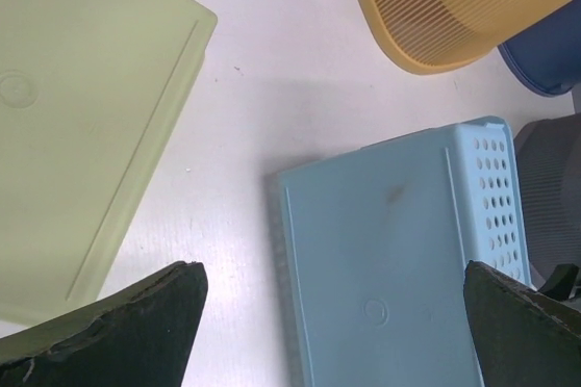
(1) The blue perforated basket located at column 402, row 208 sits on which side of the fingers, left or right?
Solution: right
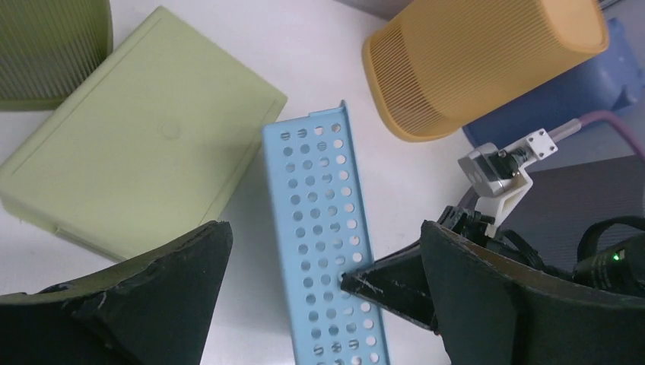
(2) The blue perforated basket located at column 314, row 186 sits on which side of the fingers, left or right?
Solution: left
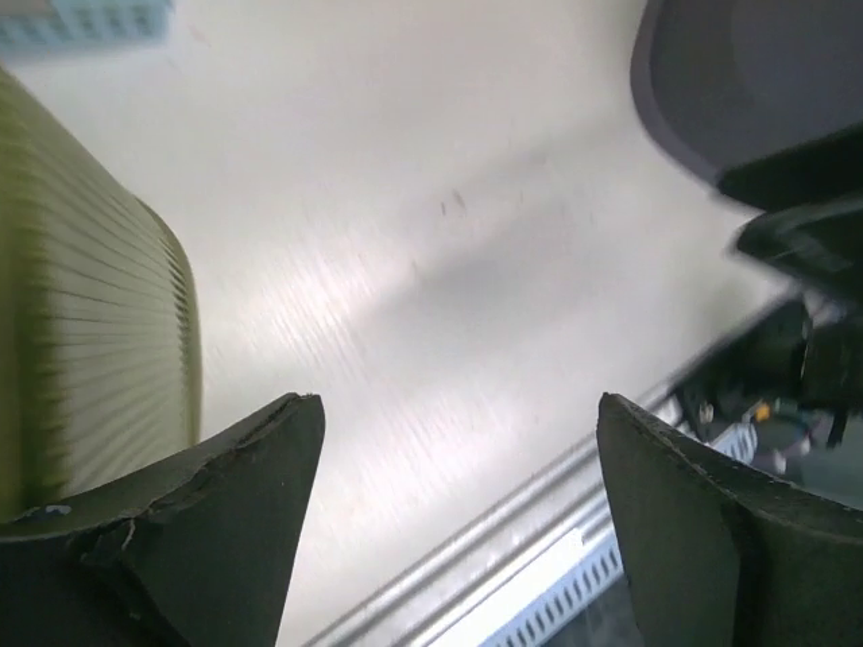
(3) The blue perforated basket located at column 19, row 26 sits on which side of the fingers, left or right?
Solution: left
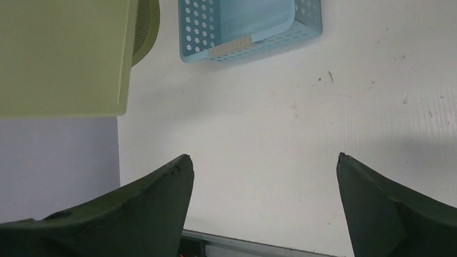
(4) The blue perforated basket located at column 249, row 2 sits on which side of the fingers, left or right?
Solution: left
